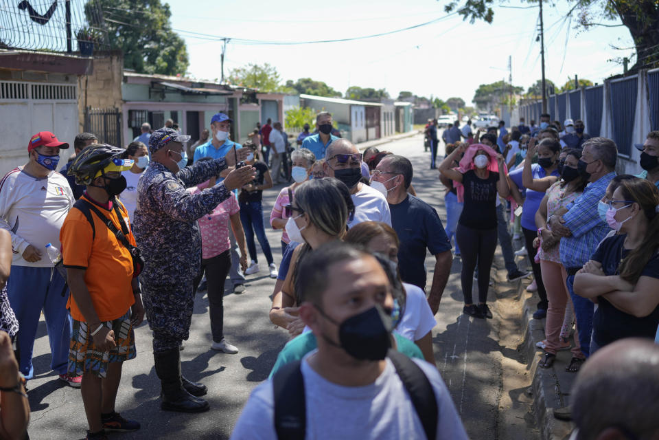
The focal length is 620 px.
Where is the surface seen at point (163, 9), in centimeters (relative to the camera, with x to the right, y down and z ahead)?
(-1222, -1551, 4534)

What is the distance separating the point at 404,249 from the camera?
4328 millimetres

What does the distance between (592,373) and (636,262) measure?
6.89 feet

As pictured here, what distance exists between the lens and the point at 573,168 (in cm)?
505

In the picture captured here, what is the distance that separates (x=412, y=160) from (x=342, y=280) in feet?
96.8

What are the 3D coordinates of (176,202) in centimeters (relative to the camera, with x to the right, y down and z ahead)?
(-102, -12, 407)

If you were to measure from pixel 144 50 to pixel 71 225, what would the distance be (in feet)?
140

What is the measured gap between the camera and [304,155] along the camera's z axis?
6.66m

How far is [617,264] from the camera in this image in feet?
11.8

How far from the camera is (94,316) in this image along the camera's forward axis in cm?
379

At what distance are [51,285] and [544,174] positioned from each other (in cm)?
510

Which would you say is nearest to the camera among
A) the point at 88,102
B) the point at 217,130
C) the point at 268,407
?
the point at 268,407

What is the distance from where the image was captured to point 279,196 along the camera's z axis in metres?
6.28

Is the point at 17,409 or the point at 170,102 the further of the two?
the point at 170,102

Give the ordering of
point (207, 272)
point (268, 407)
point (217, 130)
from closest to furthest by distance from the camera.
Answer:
1. point (268, 407)
2. point (207, 272)
3. point (217, 130)

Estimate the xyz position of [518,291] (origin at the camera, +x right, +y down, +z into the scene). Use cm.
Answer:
(253, 96, 822)

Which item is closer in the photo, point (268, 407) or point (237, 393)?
point (268, 407)

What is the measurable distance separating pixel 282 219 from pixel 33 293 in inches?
95.8

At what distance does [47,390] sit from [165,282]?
157 cm

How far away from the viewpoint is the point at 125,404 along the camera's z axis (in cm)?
476

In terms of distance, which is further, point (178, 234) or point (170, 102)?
point (170, 102)

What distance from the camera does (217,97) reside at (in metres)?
25.4

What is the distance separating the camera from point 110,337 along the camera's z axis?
3.81 metres
